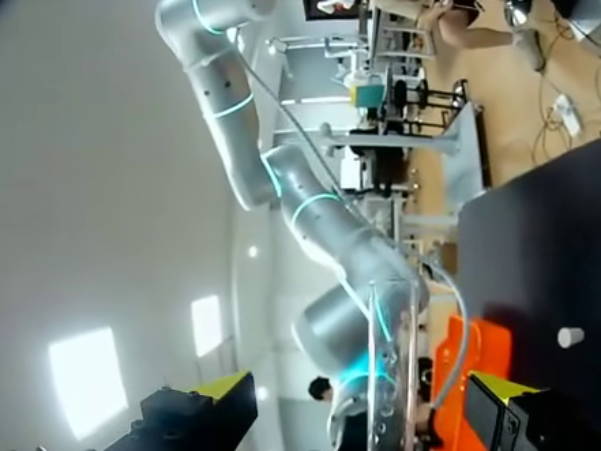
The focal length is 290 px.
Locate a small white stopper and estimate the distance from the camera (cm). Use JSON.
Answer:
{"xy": [568, 335], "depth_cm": 18.3}

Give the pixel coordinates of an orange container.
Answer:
(461, 379)

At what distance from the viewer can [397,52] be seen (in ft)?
9.619

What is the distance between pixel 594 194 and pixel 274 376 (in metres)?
5.840

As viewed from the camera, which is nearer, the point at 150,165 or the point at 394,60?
the point at 150,165

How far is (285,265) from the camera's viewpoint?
540.0 centimetres

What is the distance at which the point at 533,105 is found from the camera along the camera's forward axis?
112.7cm

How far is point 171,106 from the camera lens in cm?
245.2

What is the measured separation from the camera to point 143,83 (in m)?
1.986

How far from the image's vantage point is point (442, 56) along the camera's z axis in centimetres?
261.2

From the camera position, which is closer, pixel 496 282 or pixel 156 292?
pixel 496 282

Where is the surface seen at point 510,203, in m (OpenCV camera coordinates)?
(0.326, -0.047, 0.371)

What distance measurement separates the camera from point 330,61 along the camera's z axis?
5617 millimetres

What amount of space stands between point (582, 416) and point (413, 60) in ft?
15.446

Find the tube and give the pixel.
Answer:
[386,432]

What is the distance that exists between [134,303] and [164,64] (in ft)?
6.822

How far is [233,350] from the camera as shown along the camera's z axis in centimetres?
372.5

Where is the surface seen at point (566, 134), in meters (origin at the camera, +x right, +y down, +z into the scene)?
(1.179, -0.504, 0.876)

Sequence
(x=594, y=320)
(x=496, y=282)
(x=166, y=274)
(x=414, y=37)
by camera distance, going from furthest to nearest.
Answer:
(x=414, y=37), (x=166, y=274), (x=496, y=282), (x=594, y=320)

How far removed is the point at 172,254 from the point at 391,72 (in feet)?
8.265
